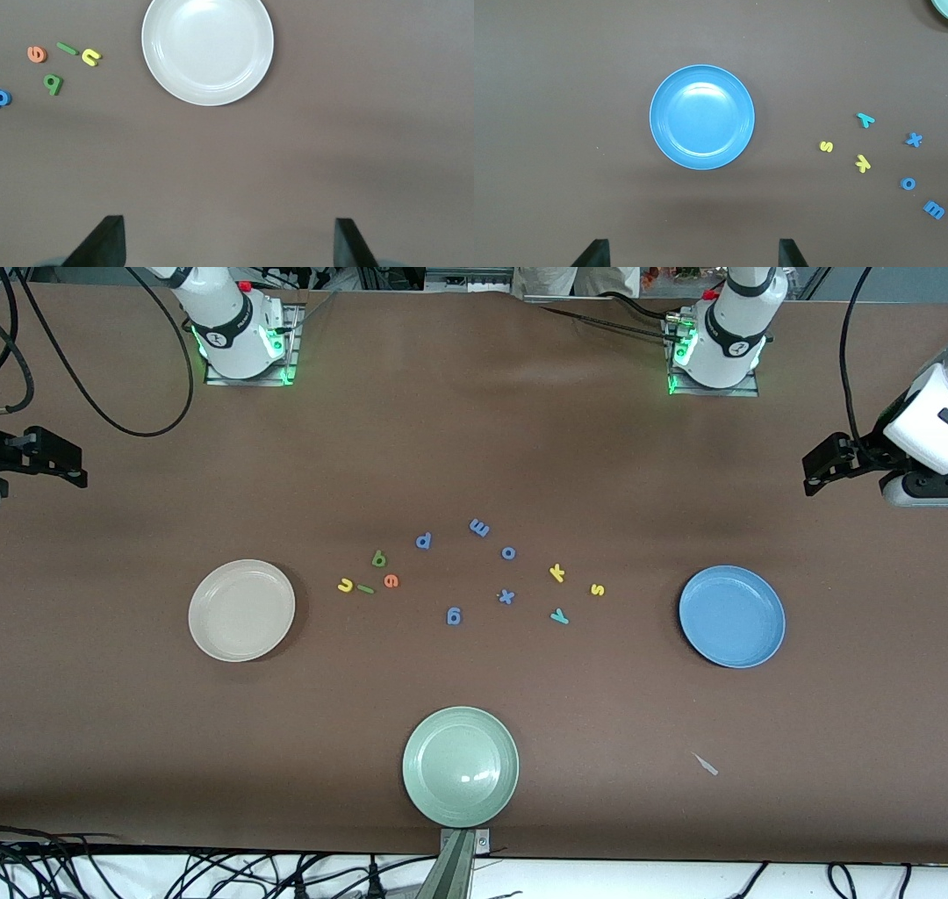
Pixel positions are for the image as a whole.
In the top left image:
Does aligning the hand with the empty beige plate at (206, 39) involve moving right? no
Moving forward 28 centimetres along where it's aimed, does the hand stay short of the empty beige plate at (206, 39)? yes
